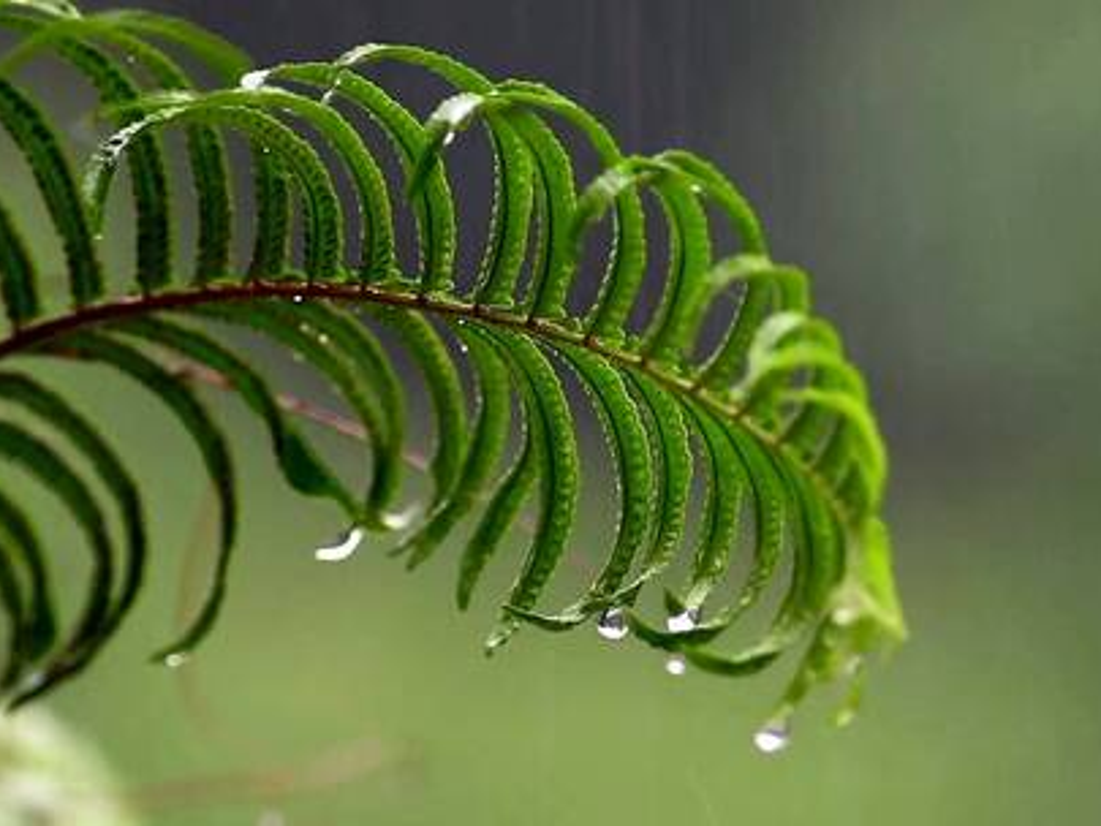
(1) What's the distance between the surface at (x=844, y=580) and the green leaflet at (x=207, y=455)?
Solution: Approximately 0.090 meters
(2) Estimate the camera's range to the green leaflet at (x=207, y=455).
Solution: Approximately 0.421 meters
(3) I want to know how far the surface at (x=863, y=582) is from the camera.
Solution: Approximately 0.385 meters
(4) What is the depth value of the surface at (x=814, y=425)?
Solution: Approximately 0.387 meters
